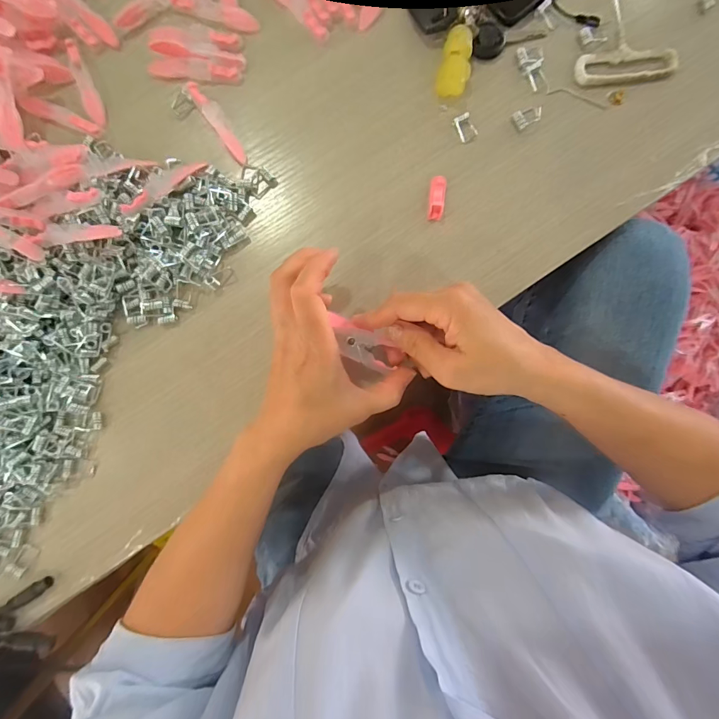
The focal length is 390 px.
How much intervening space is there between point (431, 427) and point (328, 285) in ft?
2.318

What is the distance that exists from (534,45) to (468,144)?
0.104m

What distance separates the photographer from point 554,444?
0.366 meters

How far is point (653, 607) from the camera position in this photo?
0.189 meters

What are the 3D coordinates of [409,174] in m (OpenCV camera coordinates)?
(0.042, -0.154, 0.323)

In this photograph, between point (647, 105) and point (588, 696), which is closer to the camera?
point (588, 696)

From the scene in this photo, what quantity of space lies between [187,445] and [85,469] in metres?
0.083

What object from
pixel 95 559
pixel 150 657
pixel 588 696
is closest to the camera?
pixel 588 696

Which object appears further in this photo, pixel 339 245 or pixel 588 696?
pixel 339 245

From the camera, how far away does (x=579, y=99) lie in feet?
1.070

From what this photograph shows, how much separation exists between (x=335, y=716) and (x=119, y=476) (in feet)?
0.767

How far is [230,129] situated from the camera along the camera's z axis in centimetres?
32.4

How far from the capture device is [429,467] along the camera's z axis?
46.1 centimetres

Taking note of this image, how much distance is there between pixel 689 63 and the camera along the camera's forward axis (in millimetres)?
325

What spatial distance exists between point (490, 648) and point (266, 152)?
38.1 cm

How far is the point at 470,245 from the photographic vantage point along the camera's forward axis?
0.321m

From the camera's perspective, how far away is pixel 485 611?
22.3cm

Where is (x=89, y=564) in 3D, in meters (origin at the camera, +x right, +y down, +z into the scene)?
(-0.215, 0.163, 0.308)

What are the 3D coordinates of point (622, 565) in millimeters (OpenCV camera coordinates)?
(140, 110, 206)

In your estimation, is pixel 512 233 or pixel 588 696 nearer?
pixel 588 696

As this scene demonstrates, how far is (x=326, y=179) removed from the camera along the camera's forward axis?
32.7 cm

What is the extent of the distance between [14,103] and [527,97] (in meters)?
0.419

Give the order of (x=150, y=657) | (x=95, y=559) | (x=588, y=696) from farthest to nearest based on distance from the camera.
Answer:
(x=95, y=559) > (x=150, y=657) > (x=588, y=696)
